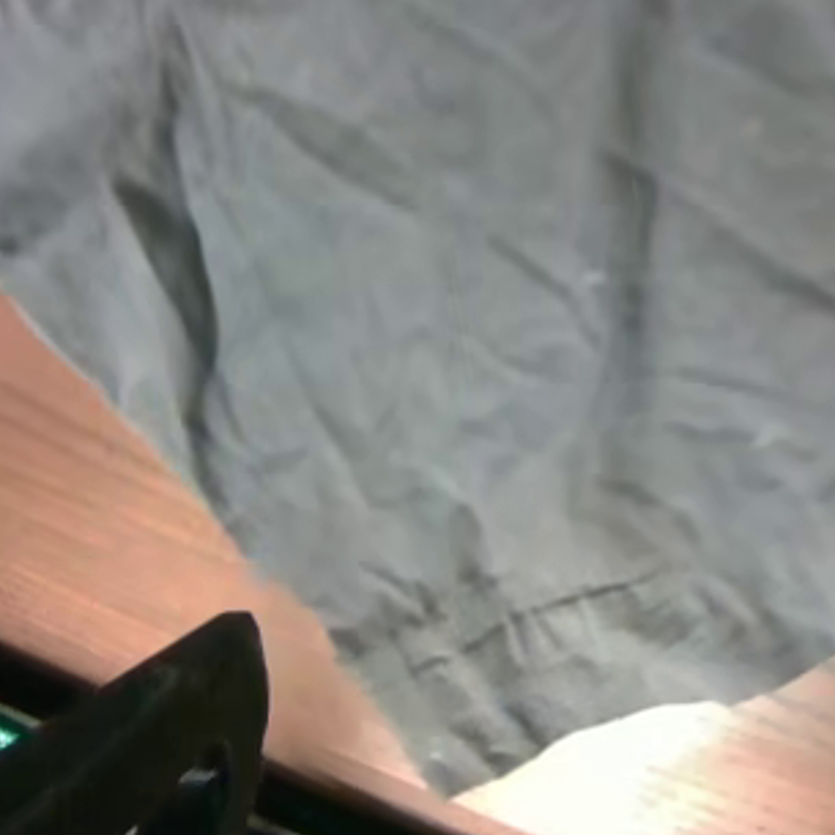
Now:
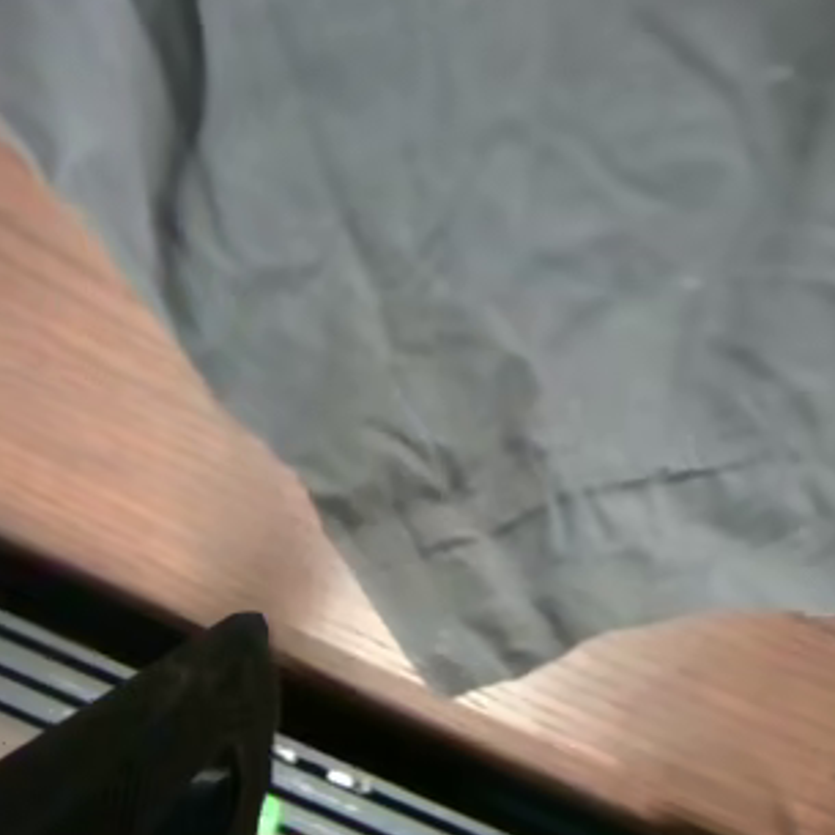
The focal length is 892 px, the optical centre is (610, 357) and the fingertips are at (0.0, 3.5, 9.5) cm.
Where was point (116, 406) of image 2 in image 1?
[182, 572]
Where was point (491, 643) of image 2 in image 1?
[474, 747]
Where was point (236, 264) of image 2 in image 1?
[250, 452]
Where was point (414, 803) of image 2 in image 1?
out of view
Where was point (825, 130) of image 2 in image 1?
[647, 308]
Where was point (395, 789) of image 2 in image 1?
out of view
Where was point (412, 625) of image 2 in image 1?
[411, 735]
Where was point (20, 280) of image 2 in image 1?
[106, 480]
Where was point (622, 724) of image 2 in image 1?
[609, 821]
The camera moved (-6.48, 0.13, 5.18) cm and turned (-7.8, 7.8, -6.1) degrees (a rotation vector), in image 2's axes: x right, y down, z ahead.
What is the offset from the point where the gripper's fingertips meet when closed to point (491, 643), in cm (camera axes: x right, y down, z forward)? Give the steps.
In image 1: (474, 747)
Lens distortion: small
With the camera's turn undone = (474, 747) rotated by (7.8, -7.8, 6.1) degrees = (322, 597)
Parallax in x = 322 - 491 = -169 px
Pixels from centre = 322 - 610 = -288 px
Depth = (focal length * move right - pixels from centre * move ahead) / parallax = (892 * (-6.48) - (-288) * 5.18) / (-169) = (-5780.16 - (-1491.84)) / (-169) = -4288.32 / (-169) = 25.4 cm
Right of the camera = (x - centre x) * depth / focal length = (491 - 610) * 25.4 / 892 = -3.4 cm
Down from the camera = (y - centre y) * depth / focal length = (643 - 357) * 25.4 / 892 = 8.1 cm
From the fingertips = (right, down, depth) - fingertips = (-3.4, 8.1, 25.4) - (0.0, 3.5, 9.5) = (-3.4, 4.6, 15.9) cm
Is that point where the fingertips would close? no
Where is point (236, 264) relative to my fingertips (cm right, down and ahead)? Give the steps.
In image 1: (250, 452)
Lens distortion: small
With the camera's turn undone = (250, 452) rotated by (7.8, -7.8, 6.1) degrees = (99, 284)
Parallax in x = 99 - 236 = -137 px
Pixels from centre = 99 - 610 = -511 px
Depth = (focal length * move right - pixels from centre * move ahead) / parallax = (892 * (-6.48) - (-511) * 5.18) / (-137) = (-5780.16 - (-2646.98)) / (-137) = -3133.18 / (-137) = 22.9 cm
Right of the camera = (x - centre x) * depth / focal length = (236 - 610) * 22.9 / 892 = -9.6 cm
Down from the camera = (y - centre y) * depth / focal length = (264 - 357) * 22.9 / 892 = -2.4 cm
From the fingertips = (right, down, depth) - fingertips = (-9.6, -2.4, 22.9) - (0.0, 3.5, 9.5) = (-9.6, -5.9, 13.4) cm
Is that point where the fingertips would close? no
